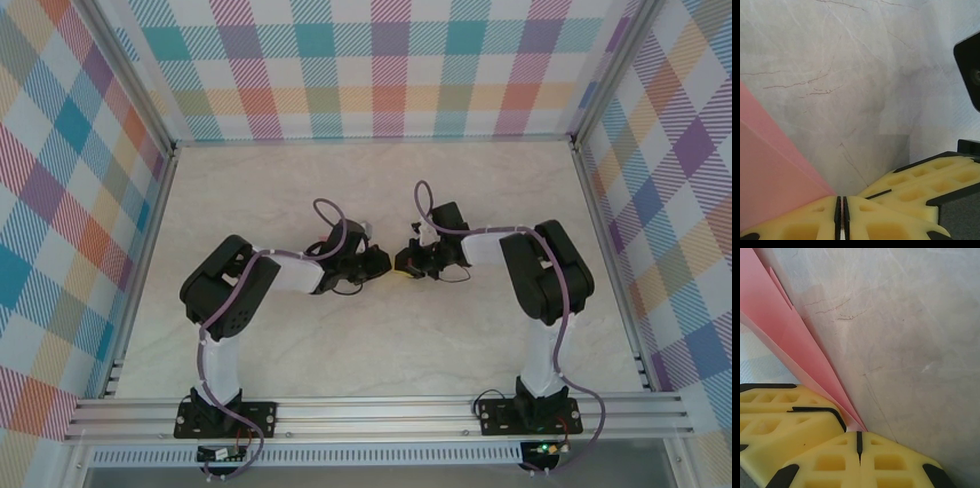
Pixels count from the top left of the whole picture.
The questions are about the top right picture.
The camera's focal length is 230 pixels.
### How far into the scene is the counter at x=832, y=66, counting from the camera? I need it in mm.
I'd say 98 millimetres.

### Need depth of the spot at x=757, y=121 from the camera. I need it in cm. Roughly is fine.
Roughly 7 centimetres.

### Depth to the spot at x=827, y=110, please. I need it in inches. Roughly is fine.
Approximately 4 inches.

